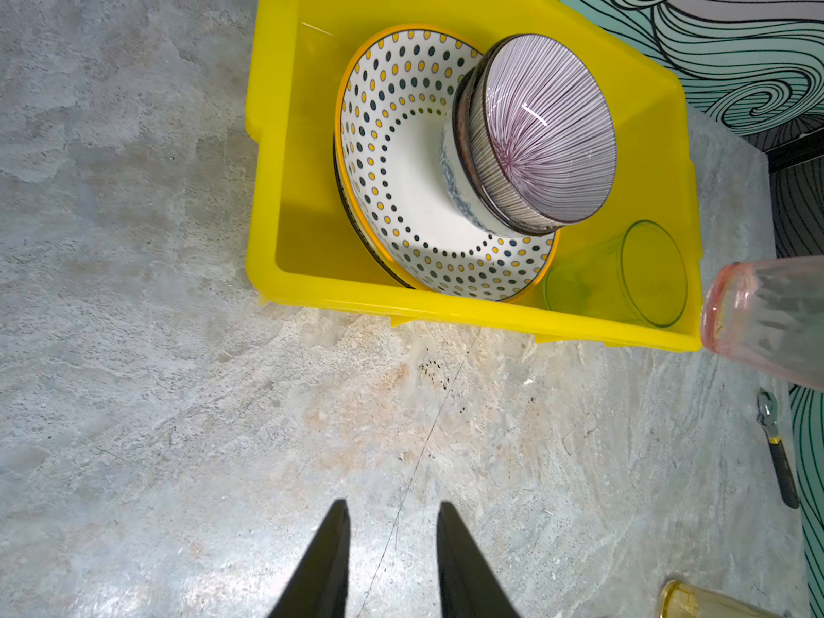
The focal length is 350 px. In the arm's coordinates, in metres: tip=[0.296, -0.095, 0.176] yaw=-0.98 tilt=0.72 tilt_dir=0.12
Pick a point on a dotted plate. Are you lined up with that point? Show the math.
Dotted plate: pixel (431, 247)
Where the gripper would land if lowered straight down: (298, 433)
Gap right in the image ≈ 0.089 m
Gap up in the image ≈ 0.129 m
Image right, in the arm's axes = (cos(yaw), sin(yaw)) = (cos(-0.98), sin(-0.98)) = (0.557, -0.830)
Image up, in the arm's axes = (-sin(yaw), cos(yaw)) = (0.830, 0.557)
Move = gap right · image right + gap up · image up = 0.089 · (0.557, -0.830) + 0.129 · (0.830, 0.557) = (0.157, -0.002) m
New position = tip + move = (0.296, -0.095) + (0.157, -0.002) = (0.453, -0.097) m
Length of the move = √(0.157² + (-0.002)²) = 0.157 m
Lined up (within 0.02 m)? 0.157 ≥ 0.02, so no
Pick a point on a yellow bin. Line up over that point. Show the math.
Yellow bin: pixel (287, 97)
Where the gripper would land if lowered straight down: (298, 433)
Gap right in the image ≈ -0.027 m
Gap up in the image ≈ 0.165 m
Image right, in the arm's axes = (cos(yaw), sin(yaw)) = (cos(-0.98), sin(-0.98)) = (0.557, -0.830)
Image up, in the arm's axes = (-sin(yaw), cos(yaw)) = (0.830, 0.557)
Move = gap right · image right + gap up · image up = -0.027 · (0.557, -0.830) + 0.165 · (0.830, 0.557) = (0.122, 0.114) m
New position = tip + move = (0.296, -0.095) + (0.122, 0.114) = (0.418, 0.019) m
Length of the move = √(0.122² + 0.114²) = 0.167 m
Already lined up (within 0.02 m)? 0.167 ≥ 0.02, so no
